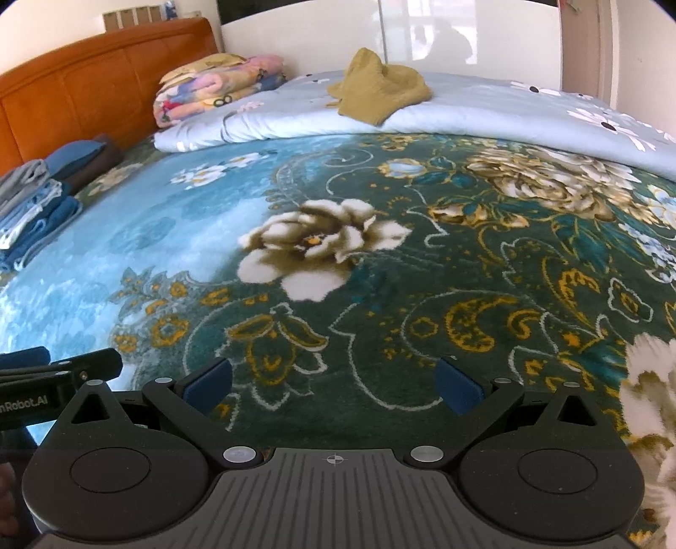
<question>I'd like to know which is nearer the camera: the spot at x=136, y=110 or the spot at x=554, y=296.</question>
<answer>the spot at x=554, y=296</answer>
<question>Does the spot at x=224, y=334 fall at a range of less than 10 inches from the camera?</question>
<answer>yes</answer>
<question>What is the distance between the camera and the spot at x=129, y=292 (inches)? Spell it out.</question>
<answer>eleven inches</answer>
